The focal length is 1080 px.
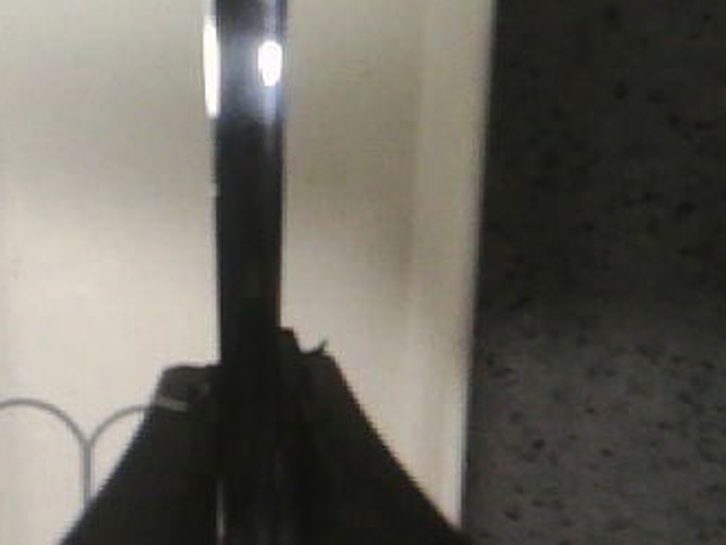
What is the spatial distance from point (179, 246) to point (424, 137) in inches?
1.75

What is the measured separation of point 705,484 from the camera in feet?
0.64

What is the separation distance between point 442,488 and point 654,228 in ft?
0.18

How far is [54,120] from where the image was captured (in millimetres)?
174

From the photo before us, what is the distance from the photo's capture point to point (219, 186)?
0.10 metres

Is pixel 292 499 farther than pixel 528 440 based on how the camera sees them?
No

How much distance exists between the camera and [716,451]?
19.4 centimetres

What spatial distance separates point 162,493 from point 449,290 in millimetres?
97

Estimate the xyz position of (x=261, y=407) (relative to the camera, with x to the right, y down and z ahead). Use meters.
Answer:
(-0.009, 0.012, 0.102)

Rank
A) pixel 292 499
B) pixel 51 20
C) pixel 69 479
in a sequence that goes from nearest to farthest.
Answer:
pixel 292 499 < pixel 51 20 < pixel 69 479

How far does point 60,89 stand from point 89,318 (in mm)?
40

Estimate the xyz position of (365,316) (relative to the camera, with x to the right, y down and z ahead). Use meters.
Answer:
(0.000, 0.007, 0.185)

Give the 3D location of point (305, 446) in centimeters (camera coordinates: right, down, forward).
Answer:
(-0.5, 1.5, 9.6)

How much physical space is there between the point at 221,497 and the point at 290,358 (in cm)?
2.5

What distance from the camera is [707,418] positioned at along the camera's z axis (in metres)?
0.19

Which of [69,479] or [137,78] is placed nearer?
[137,78]

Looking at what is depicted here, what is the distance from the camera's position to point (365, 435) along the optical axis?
98 millimetres

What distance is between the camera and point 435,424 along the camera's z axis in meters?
0.18

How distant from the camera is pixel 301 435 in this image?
0.10 m

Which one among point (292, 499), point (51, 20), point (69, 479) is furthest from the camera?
point (69, 479)

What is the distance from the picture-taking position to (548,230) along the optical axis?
182mm
